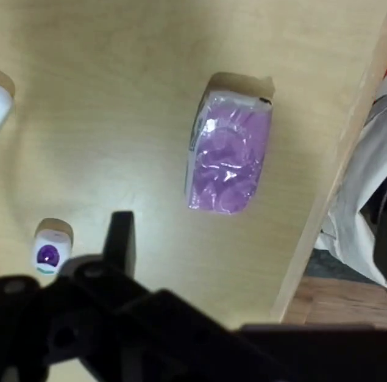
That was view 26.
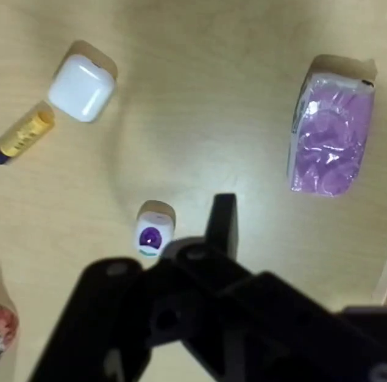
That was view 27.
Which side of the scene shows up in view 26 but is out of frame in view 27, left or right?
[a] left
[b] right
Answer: b
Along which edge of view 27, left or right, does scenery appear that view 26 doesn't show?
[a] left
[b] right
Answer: a
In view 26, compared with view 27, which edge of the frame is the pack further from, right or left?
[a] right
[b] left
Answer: a
